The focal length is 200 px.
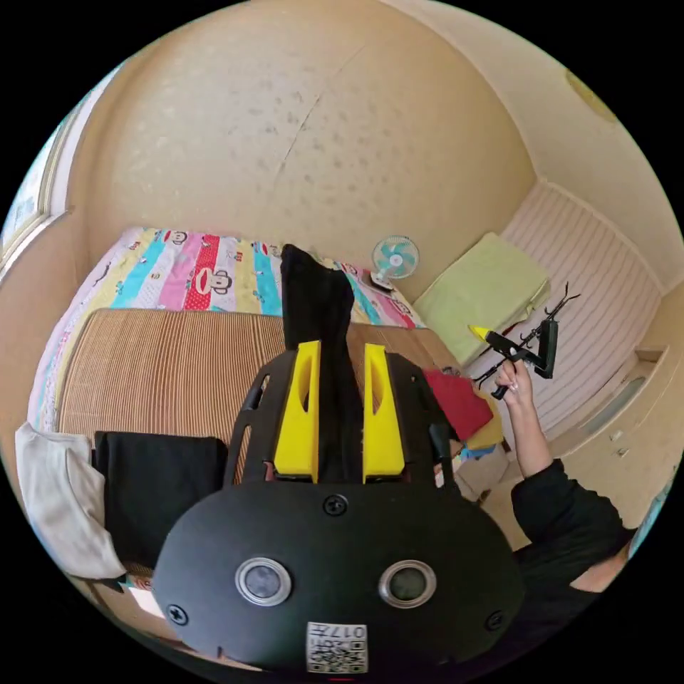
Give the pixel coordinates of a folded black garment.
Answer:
(153, 484)

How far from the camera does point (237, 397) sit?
20.94 inches

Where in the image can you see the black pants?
[314, 299]

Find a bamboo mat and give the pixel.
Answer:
[157,363]

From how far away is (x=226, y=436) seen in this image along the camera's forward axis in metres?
0.419
